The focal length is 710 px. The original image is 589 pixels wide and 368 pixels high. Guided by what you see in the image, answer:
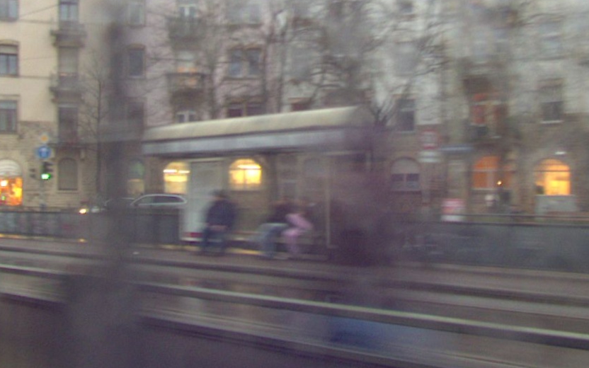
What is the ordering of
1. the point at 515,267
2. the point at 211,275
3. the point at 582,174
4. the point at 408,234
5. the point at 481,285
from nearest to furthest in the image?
1. the point at 408,234
2. the point at 481,285
3. the point at 515,267
4. the point at 211,275
5. the point at 582,174

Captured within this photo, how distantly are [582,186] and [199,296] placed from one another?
2946cm

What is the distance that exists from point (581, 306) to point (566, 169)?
107 feet

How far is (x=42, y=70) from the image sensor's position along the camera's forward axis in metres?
43.4

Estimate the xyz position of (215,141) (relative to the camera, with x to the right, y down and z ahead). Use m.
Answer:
(-1.59, -0.83, 14.09)

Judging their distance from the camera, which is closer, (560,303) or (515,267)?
(560,303)

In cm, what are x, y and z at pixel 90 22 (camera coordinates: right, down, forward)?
(-88, -68, 298)

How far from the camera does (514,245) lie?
11.8m

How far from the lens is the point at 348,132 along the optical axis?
2728mm

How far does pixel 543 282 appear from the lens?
35.5 feet

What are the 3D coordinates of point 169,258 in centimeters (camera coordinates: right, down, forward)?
(-262, 152, 1461)

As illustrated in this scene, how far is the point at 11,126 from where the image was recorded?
48.7 metres

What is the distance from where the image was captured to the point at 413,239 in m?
2.55

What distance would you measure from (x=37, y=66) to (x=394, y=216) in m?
44.5

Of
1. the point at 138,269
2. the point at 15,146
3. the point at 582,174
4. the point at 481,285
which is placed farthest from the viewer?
the point at 15,146

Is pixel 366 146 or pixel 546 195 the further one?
pixel 546 195

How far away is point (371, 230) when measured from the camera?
97.9 inches

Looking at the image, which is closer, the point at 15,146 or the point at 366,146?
the point at 366,146

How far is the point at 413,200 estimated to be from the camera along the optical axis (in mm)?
2556

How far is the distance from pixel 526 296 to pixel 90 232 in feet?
40.9

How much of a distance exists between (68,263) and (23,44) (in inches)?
1252

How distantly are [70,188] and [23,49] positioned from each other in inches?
1722

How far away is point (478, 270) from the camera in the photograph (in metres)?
12.3
